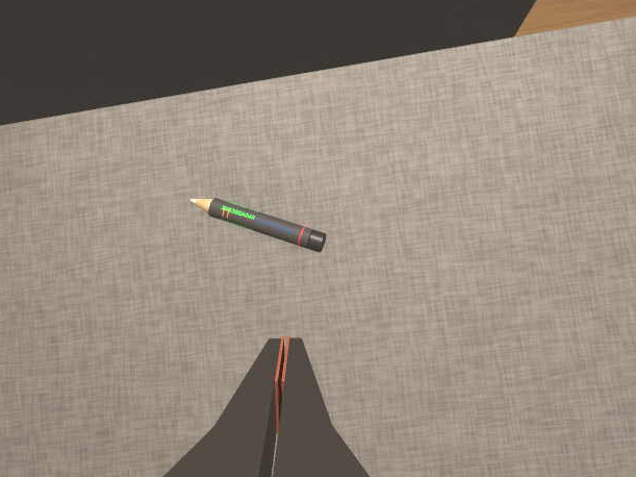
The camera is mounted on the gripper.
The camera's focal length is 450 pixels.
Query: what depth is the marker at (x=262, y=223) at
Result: roughly 40.9 cm
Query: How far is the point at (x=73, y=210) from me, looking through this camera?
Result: roughly 44.9 cm
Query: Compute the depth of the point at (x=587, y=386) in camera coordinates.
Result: roughly 38.4 cm
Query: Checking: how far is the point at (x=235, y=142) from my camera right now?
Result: roughly 43.9 cm
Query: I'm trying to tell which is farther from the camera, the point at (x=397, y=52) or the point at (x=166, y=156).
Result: the point at (x=397, y=52)
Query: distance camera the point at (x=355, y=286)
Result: roughly 41.3 cm
